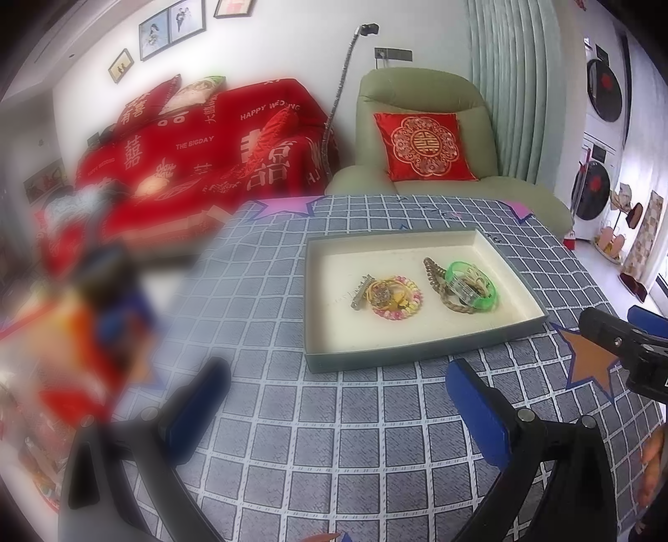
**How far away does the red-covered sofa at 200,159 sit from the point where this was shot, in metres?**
1.352 m

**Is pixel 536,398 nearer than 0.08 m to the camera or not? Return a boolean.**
false

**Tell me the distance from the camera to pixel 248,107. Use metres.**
1.233 m

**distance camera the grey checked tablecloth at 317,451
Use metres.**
0.187 m

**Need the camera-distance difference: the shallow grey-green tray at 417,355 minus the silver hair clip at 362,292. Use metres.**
-0.078 m

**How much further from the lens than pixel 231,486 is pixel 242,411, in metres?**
0.058 m

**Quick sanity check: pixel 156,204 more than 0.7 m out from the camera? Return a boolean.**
true

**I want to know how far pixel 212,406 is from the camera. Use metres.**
0.085 m

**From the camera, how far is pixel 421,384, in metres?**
0.229 m

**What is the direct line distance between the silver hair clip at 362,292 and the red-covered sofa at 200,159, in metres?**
1.607 m

